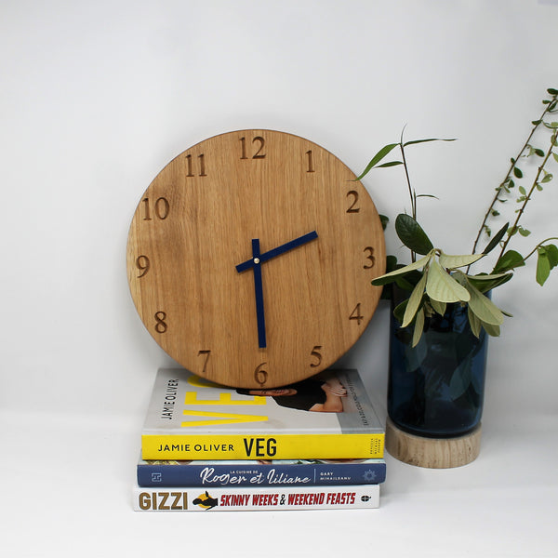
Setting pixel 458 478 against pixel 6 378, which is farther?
pixel 6 378

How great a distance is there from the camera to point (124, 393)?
1.21m

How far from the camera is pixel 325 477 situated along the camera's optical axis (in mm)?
923

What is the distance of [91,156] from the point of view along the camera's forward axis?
1118mm

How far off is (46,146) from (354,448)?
29.5 inches

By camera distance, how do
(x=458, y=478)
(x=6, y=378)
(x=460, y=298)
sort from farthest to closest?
(x=6, y=378) → (x=458, y=478) → (x=460, y=298)

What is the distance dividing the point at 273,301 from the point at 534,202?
523 millimetres

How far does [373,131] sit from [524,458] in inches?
25.1

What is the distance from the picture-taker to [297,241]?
105cm

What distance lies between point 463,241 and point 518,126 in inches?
9.1

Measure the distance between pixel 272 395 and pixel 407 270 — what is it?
0.35 meters

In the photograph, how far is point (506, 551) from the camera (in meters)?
0.82

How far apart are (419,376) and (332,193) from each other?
1.12 feet

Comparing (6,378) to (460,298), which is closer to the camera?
(460,298)

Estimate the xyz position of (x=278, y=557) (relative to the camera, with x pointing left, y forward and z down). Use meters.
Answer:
(0.00, 0.81, 0.36)

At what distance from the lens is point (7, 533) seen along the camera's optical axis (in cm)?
85

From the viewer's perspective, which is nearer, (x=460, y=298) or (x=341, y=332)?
(x=460, y=298)

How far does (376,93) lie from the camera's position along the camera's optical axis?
112 centimetres

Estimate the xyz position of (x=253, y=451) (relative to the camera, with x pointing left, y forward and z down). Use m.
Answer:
(0.04, 0.92, 0.26)

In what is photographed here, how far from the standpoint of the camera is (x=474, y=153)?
1141 millimetres

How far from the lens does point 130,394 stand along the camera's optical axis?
3.95 ft

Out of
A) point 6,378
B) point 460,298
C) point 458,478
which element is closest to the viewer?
point 460,298

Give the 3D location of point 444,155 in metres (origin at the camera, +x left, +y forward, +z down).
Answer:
(-0.30, 1.14, -0.23)
